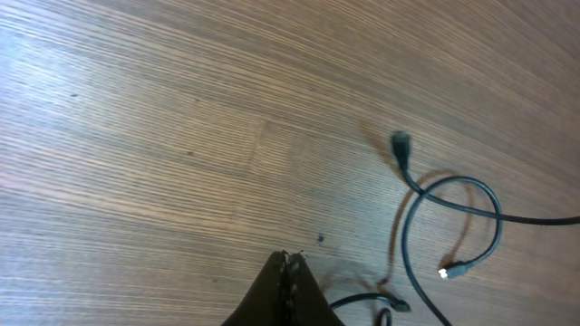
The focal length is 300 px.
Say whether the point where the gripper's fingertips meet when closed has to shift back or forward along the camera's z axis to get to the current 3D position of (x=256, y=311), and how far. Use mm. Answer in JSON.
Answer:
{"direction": "back", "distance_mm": 37}

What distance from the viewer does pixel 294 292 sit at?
67mm

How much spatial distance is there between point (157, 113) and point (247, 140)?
0.225ft

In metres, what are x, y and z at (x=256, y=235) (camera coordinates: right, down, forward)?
(-0.029, 0.061, 0.248)

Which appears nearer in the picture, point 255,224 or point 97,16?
point 97,16

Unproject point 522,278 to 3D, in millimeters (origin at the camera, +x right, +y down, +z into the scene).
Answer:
(292, 145, 366)

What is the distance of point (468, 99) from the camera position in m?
0.297

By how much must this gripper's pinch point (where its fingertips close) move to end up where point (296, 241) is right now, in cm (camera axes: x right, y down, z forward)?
(0.6, 3.5, 16.5)

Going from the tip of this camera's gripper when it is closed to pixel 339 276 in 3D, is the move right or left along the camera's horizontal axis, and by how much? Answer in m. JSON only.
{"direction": "right", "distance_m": 0.047}

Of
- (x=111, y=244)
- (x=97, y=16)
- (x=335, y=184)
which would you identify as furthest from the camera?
(x=335, y=184)

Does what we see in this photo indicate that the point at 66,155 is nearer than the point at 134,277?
Yes

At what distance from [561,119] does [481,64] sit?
0.473 feet

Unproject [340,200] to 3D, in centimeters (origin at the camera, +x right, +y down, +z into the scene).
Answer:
(4.5, 3.4, 26.8)

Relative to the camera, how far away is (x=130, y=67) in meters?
0.201

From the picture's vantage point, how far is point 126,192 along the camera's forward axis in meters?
0.212

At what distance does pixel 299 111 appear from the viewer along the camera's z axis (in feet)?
0.800

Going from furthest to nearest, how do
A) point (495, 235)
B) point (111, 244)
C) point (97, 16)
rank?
1. point (495, 235)
2. point (111, 244)
3. point (97, 16)

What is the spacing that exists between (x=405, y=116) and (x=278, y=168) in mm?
132

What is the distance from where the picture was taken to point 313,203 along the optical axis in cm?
26.0

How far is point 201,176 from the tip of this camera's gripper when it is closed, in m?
0.150

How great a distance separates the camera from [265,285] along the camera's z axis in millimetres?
69

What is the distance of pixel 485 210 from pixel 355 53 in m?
0.233

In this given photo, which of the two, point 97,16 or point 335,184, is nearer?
point 97,16

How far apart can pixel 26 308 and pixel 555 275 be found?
567 millimetres

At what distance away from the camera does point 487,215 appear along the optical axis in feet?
1.081

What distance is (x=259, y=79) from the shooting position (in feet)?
0.754

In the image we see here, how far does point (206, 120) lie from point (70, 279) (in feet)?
0.492
